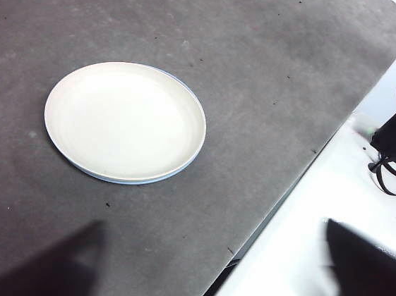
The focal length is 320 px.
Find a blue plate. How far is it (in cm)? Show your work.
Pixel: (128, 181)
Edge pixels: (45, 123), (205, 123)
Span in pixels = 205 - 45 = 160 px
Real span ≈ 21.1 cm
Depth = focal length * real span / span in pixels = 320 * 21.1 / 160 = 42.2 cm
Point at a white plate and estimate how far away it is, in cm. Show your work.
Pixel: (124, 122)
Edge pixels: (45, 123), (205, 123)
Span in pixels = 205 - 45 = 160 px
Real span ≈ 21.1 cm
Depth = focal length * real span / span in pixels = 320 * 21.1 / 160 = 42.2 cm
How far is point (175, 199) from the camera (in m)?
0.410
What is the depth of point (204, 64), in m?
0.551
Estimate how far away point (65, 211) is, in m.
0.368
